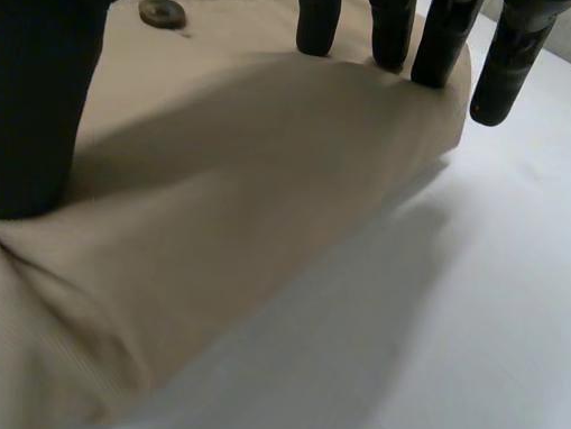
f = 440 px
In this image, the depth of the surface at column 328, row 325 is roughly 17.5 cm.
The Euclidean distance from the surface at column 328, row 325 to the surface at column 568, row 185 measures 22.2 cm.
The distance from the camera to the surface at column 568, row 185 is 29.3 cm.
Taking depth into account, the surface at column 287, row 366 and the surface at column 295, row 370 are 0.3 cm apart.
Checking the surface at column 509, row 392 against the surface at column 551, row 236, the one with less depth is the surface at column 509, row 392.
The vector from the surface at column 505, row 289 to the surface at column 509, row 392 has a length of 5.6 cm.
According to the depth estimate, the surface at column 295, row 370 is 16.0 cm from the camera.
